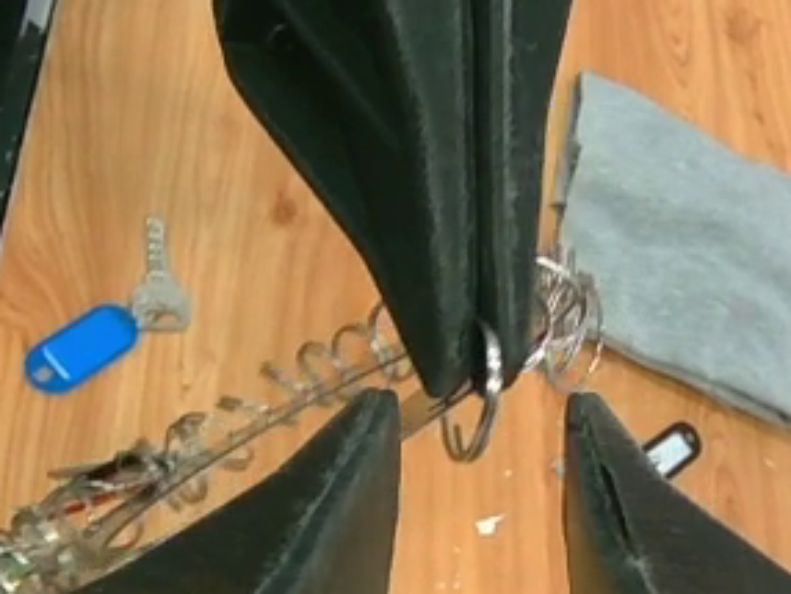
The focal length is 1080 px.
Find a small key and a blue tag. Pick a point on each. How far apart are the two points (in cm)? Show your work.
Small key: pixel (161, 305), depth ≈ 45.1 cm
Blue tag: pixel (106, 332), depth ≈ 42.9 cm
Offset in the image plane ≈ 1.8 cm
Depth offset = 45.1 - 42.9 = 2.2 cm
Straight-line distance = √(offset in the image plane² + depth offset²) = √(1.8² + 2.2²) = 2.8 cm
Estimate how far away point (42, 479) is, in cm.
40.2
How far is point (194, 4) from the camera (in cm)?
52.3
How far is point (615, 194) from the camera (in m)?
0.589
